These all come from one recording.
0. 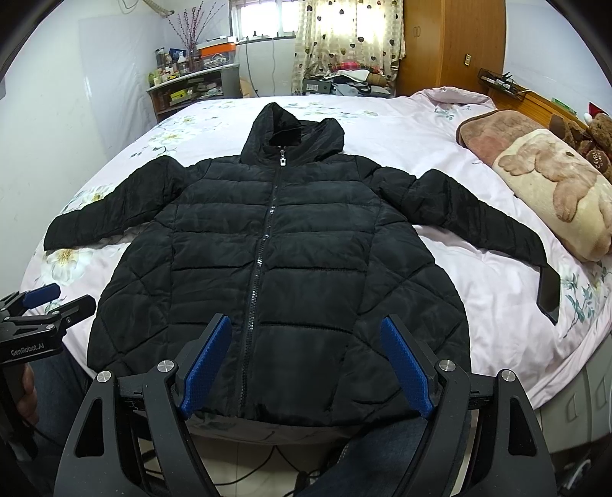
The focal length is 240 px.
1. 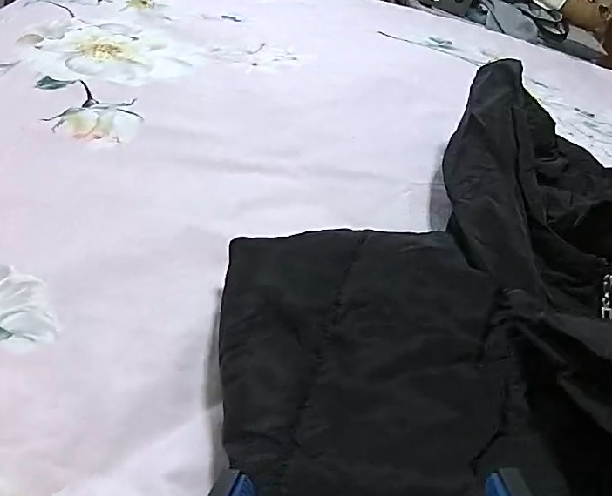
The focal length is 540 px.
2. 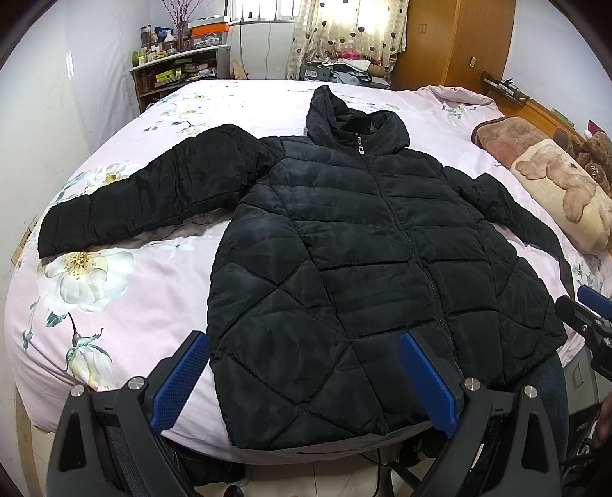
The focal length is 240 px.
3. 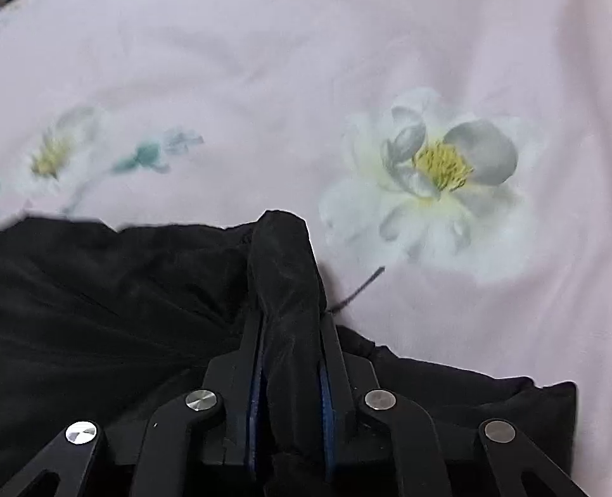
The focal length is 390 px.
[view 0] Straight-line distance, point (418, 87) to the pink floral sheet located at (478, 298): 166.7 centimetres.
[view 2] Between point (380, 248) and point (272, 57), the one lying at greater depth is point (272, 57).
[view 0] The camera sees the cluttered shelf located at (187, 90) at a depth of 137.6 centimetres.
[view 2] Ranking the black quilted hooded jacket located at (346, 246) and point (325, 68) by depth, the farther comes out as point (325, 68).
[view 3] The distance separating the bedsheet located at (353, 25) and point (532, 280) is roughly 18.2 centimetres.
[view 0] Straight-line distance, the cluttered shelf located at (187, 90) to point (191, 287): 194.5 centimetres.
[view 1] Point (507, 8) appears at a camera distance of 146.1 centimetres.
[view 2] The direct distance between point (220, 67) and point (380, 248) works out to 180.6 centimetres.
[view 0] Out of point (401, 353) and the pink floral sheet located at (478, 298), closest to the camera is point (401, 353).
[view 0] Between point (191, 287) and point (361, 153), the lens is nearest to point (191, 287).
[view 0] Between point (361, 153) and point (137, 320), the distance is 60.7 centimetres.
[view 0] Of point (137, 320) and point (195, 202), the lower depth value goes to point (137, 320).
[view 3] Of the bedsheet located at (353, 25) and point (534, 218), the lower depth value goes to point (534, 218).
